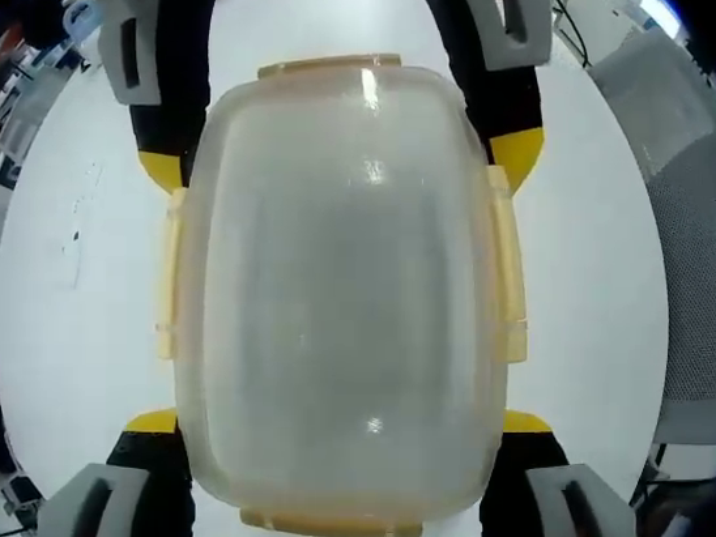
(1) If I'm looking through this camera, how far away is the surface at (169, 314) (centimeters)?
Solution: 7.9
(2) If I'm looking through this camera, how far away is the surface at (150, 152) (centimeters)?
Solution: 8.0
(3) If I'm looking through this camera, how far away is the surface at (521, 422) (centimeters)?
Solution: 8.0
(4) If I'm looking through this camera, how far away is the surface at (544, 367) (centimeters)?
Solution: 13.3
(5) If I'm looking through this camera, how far away is the surface at (562, 213) (centimeters)?
Solution: 15.1
(6) If I'm looking through this camera, how far away is the surface at (332, 438) (centimeters)?
Solution: 8.3
(7) Distance from camera to the surface at (161, 397): does it exceed 30 centimeters? (Y/N)
Solution: N
